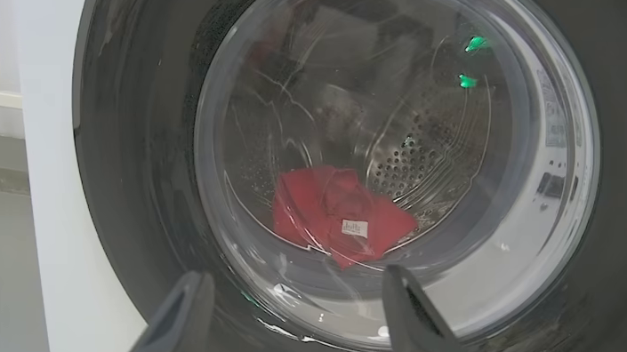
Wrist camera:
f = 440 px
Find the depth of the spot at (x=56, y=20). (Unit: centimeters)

roughly 32.0 centimeters

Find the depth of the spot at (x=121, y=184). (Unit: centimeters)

roughly 34.5 centimeters

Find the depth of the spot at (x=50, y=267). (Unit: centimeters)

roughly 39.7 centimeters

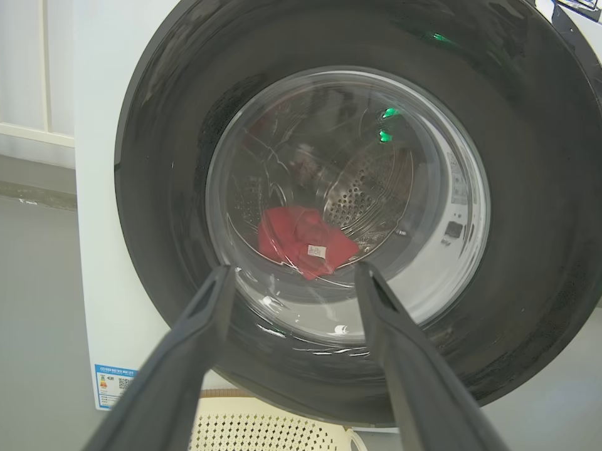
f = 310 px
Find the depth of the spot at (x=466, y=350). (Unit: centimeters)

roughly 30.8 centimeters

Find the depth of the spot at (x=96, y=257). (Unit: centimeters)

roughly 37.2 centimeters

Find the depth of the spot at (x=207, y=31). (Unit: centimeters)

roughly 25.4 centimeters

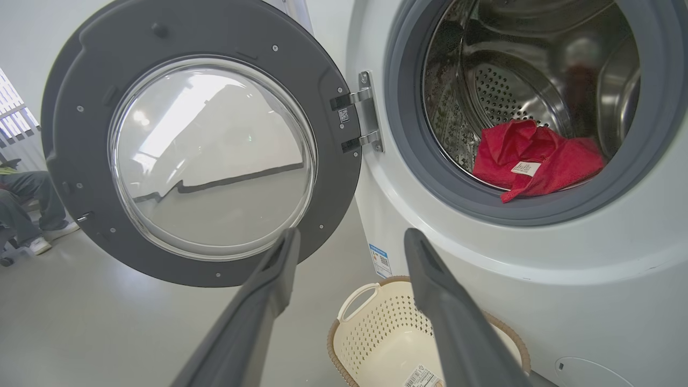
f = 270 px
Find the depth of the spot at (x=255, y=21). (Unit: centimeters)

roughly 33.4 centimeters

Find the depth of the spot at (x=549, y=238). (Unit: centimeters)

roughly 31.0 centimeters

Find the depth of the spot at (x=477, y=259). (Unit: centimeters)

roughly 40.0 centimeters

